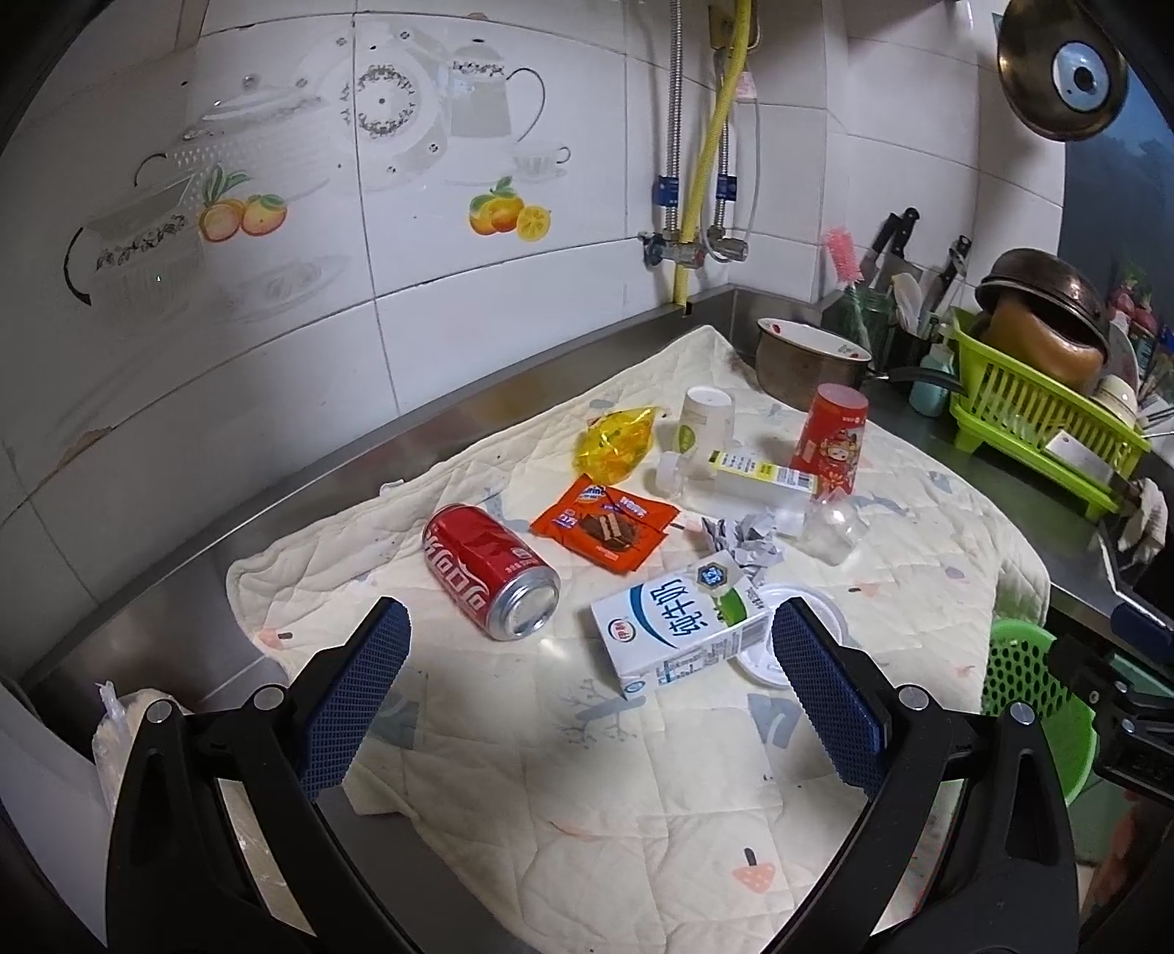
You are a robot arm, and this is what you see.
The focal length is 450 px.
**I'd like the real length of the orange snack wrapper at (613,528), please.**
10 centimeters

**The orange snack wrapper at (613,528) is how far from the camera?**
39 centimeters

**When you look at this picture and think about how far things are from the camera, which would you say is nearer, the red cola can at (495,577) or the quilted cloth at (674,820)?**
the quilted cloth

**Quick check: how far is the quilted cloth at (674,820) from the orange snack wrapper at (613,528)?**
24 centimeters

